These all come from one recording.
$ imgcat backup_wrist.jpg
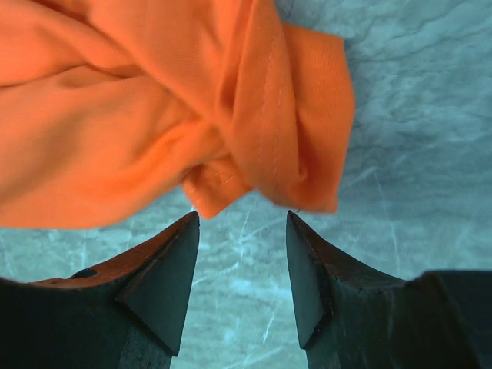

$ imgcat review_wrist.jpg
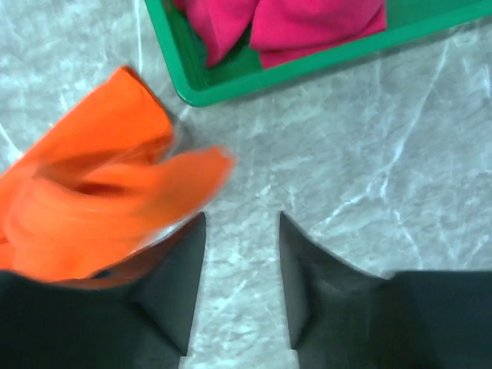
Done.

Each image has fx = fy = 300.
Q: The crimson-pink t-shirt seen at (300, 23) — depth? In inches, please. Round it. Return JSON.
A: {"estimate_in": 9}
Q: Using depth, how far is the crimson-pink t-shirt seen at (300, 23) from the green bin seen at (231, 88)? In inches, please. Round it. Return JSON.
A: {"estimate_in": 3}
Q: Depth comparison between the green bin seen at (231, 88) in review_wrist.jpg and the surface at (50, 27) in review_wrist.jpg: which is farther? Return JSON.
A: {"estimate": "surface at (50, 27) in review_wrist.jpg"}
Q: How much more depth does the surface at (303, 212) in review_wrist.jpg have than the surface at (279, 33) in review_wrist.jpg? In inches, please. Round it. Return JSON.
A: {"estimate_in": 3}
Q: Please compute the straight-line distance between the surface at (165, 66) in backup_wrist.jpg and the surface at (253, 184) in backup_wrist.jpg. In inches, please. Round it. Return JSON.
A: {"estimate_in": 3}
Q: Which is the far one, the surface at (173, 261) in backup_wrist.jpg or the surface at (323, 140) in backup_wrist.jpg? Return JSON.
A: {"estimate": "surface at (323, 140) in backup_wrist.jpg"}
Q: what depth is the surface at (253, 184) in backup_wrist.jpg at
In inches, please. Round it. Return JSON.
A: {"estimate_in": 6}
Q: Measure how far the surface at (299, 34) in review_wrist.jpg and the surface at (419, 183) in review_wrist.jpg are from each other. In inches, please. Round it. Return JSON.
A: {"estimate_in": 8}
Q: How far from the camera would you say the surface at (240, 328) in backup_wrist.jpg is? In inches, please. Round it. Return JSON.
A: {"estimate_in": 9}
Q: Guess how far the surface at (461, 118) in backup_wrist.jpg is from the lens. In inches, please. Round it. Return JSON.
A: {"estimate_in": 5}
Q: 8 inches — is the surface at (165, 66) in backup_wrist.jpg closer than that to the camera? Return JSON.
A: {"estimate": true}
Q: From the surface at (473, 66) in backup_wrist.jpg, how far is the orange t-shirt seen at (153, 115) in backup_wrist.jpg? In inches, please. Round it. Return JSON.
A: {"estimate_in": 6}
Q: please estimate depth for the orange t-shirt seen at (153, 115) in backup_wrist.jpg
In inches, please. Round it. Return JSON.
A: {"estimate_in": 6}
